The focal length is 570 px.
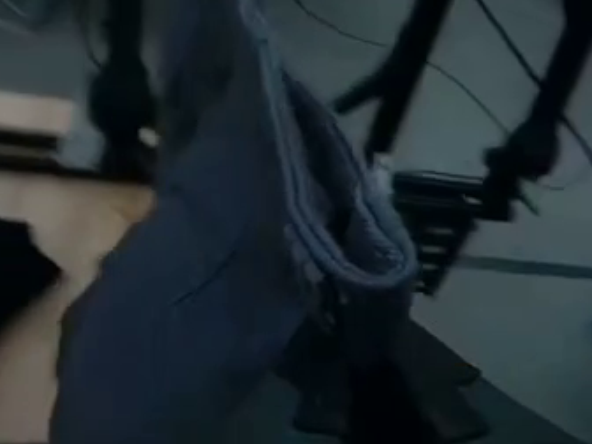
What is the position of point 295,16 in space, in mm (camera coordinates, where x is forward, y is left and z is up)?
(3254, 3, 1162)

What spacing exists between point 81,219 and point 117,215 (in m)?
0.045

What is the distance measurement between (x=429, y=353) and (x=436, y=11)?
0.679 m

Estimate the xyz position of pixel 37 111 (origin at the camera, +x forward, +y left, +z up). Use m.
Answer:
(0.885, 0.394, 0.168)

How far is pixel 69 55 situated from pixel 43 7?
1.306ft

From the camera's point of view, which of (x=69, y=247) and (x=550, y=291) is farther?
(x=550, y=291)

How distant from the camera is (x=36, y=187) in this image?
78.9cm

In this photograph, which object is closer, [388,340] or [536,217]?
[388,340]

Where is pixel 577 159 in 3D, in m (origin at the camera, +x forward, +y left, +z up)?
(2.713, -1.361, 0.303)

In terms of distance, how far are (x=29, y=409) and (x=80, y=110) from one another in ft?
1.586

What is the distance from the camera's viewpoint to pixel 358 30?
10.795 ft

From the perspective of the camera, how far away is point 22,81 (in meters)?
2.243

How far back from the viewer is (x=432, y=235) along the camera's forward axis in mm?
955

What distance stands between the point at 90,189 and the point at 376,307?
787mm

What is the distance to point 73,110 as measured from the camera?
0.902 metres

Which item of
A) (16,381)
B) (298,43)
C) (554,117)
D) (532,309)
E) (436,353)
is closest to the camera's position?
(436,353)

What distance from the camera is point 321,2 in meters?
3.459

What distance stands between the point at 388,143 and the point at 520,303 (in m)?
1.358

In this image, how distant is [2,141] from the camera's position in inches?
32.27

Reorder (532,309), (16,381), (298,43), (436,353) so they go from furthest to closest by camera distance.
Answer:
(298,43)
(532,309)
(16,381)
(436,353)

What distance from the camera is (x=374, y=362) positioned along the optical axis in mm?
86

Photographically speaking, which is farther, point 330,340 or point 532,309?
point 532,309

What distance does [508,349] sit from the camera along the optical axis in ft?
5.886
